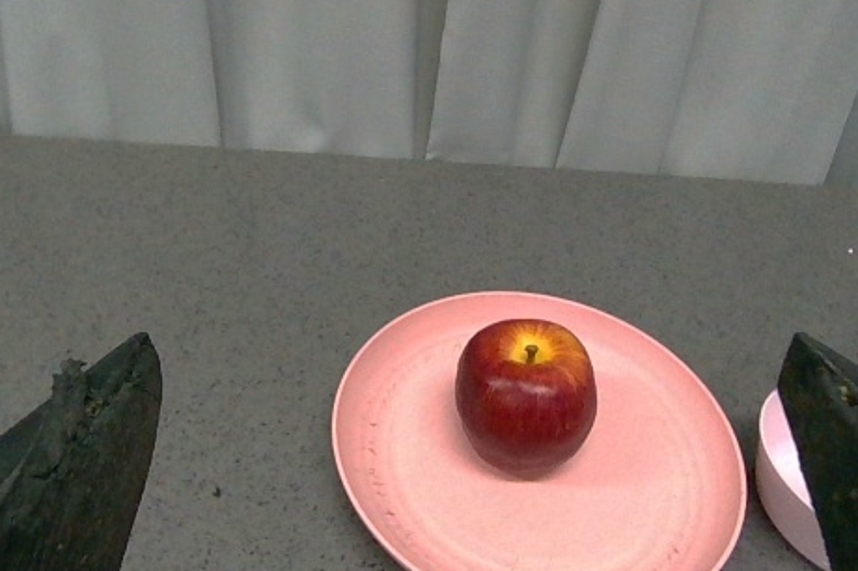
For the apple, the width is 7 cm.
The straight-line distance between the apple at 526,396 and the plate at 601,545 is 9 cm.
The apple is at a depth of 38 cm.
